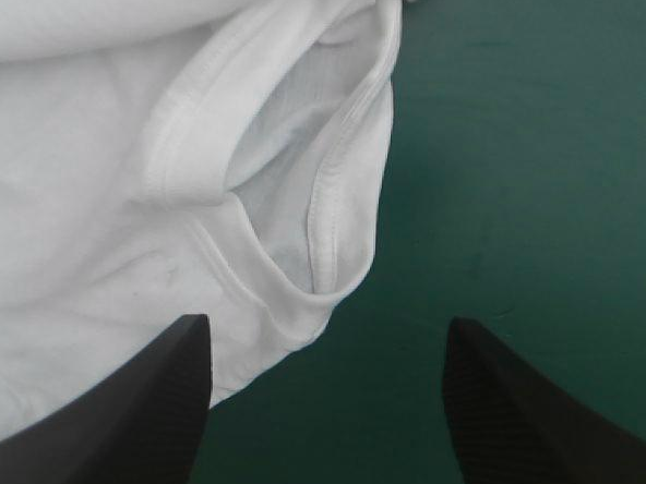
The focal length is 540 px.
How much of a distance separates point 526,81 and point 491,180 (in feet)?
0.12

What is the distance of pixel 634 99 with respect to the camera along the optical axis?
7.56 inches

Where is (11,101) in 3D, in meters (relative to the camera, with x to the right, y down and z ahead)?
(-0.114, -0.051, 0.197)

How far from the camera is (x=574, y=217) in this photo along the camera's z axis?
0.670 ft

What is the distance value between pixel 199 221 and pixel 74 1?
0.09 meters

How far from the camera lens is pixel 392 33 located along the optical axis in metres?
0.18

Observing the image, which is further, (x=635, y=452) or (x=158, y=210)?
(x=158, y=210)

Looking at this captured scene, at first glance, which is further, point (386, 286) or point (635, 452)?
point (386, 286)

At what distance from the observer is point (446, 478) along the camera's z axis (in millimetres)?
236

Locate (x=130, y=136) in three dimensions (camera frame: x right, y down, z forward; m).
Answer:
(-0.072, -0.039, 0.200)

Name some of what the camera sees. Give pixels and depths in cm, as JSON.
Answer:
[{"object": "shirt", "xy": [300, 185], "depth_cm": 19.9}]

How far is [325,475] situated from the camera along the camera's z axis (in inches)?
9.43

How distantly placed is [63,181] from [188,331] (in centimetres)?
12.7

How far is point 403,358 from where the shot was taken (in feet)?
0.73

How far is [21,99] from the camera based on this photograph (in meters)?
0.20

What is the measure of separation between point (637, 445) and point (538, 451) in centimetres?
1.3

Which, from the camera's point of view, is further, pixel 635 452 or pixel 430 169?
pixel 430 169

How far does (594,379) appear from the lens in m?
0.22
